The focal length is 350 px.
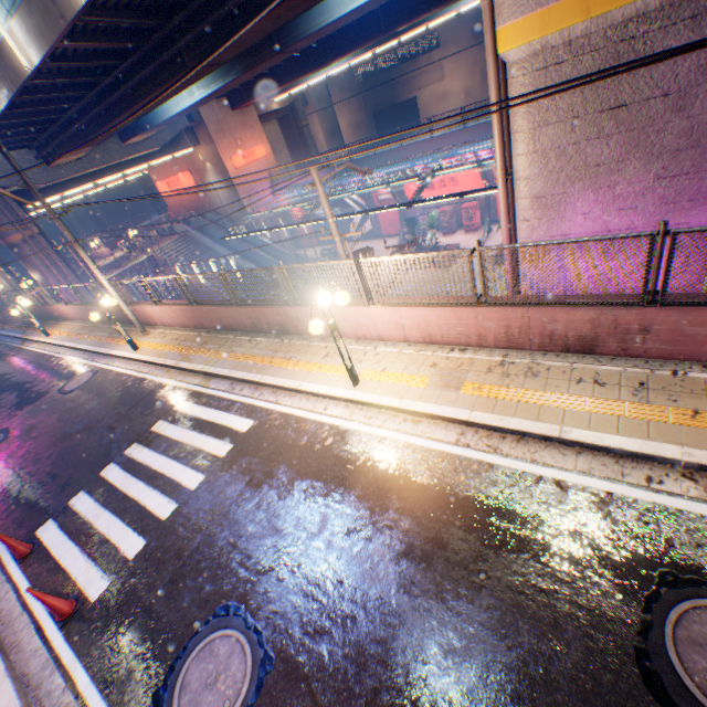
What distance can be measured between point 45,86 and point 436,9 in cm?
2147

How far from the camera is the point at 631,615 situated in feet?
12.2

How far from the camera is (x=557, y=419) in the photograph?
5594 mm

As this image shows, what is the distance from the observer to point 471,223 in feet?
91.9

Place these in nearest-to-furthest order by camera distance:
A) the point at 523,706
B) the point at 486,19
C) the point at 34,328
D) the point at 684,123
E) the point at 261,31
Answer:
1. the point at 523,706
2. the point at 684,123
3. the point at 486,19
4. the point at 261,31
5. the point at 34,328

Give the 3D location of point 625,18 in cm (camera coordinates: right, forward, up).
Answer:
(371, 482, 457)

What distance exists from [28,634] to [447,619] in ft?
22.2

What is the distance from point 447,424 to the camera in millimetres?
6434

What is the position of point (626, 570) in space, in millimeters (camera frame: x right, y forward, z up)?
(3106, 4016, -2466)

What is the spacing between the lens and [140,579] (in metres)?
5.93

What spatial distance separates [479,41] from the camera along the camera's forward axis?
3731 centimetres

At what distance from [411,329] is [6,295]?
132ft

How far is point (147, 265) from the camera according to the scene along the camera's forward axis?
32.3m

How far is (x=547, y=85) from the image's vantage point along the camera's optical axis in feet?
18.5

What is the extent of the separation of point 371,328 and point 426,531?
4920mm

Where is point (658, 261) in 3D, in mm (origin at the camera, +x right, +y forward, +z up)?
(4398, 5090, 1328)

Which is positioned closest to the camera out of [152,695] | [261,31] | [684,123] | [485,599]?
[485,599]

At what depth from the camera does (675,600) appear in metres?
3.70

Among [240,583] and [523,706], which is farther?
[240,583]

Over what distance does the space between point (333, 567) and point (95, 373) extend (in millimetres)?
13457

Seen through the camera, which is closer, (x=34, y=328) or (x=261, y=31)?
(x=261, y=31)

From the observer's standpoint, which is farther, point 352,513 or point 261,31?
point 261,31

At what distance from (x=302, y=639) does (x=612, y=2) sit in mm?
9328
